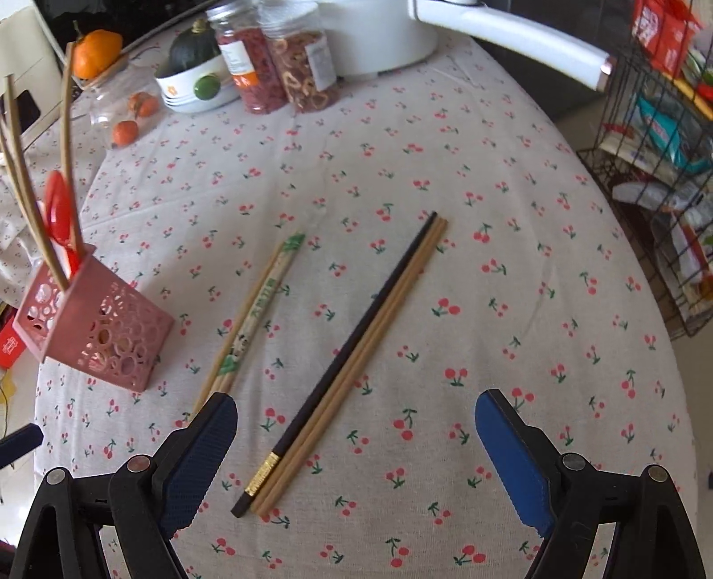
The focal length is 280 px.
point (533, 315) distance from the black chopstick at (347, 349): 12.5 centimeters
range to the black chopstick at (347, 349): 20.3 centimeters
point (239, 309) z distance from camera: 22.9 centimeters
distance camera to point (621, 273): 19.1 centimeters
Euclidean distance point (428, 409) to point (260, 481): 11.2 centimeters
